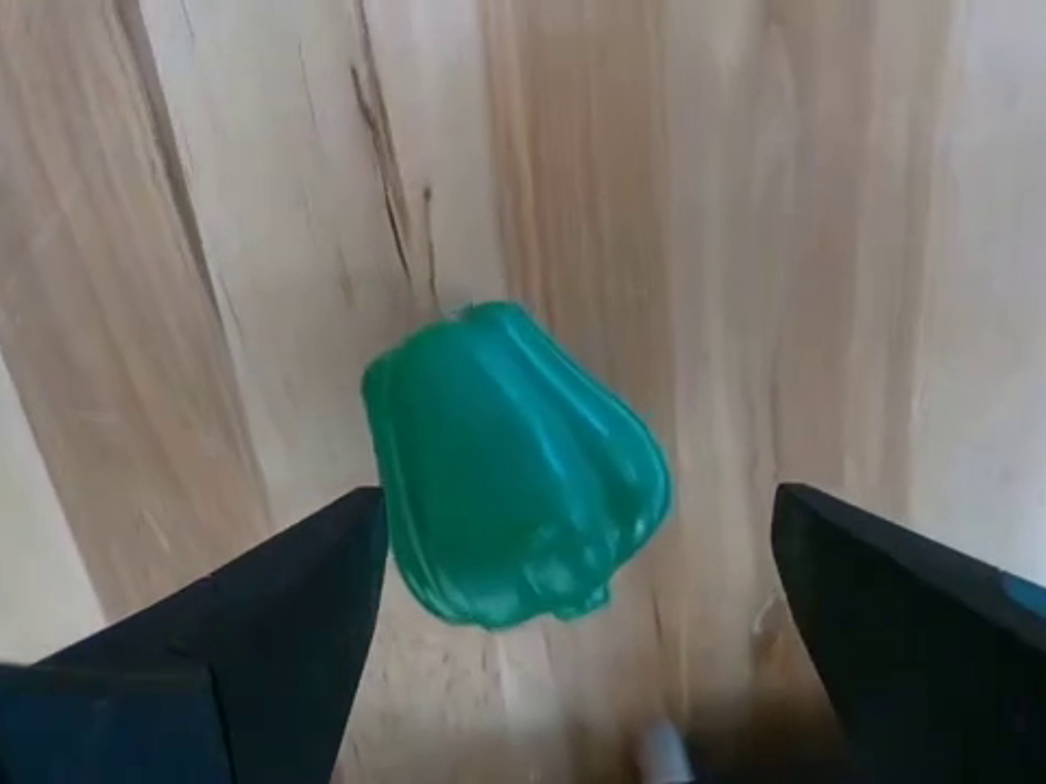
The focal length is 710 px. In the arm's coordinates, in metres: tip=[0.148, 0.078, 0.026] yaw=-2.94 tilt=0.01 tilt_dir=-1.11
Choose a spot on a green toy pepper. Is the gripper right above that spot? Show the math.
Green toy pepper: pixel (513, 462)
Where the gripper would land: (591, 515)
Offset right in the picture ≈ -0.012 m
Offset up in the picture ≈ 0.008 m
Picture right, in the arm's axes = (cos(yaw), sin(yaw)) = (cos(-2.94), sin(-2.94)) = (-0.980, -0.200)
Picture up, in the arm's axes = (-sin(yaw), cos(yaw)) = (0.200, -0.980)
Move = offset right * picture right + offset up * picture up = -0.012 * (-0.980, -0.200) + 0.008 * (0.200, -0.980) = (0.013, -0.005) m
Target = tip + move = (0.148, 0.078) + (0.013, -0.005) = (0.161, 0.073) m
Length of the move = sqrt(0.013^2 + (-0.005)^2) = 0.014 m
Lined up (within 0.02 m)? 0.014 < 0.02, so yes
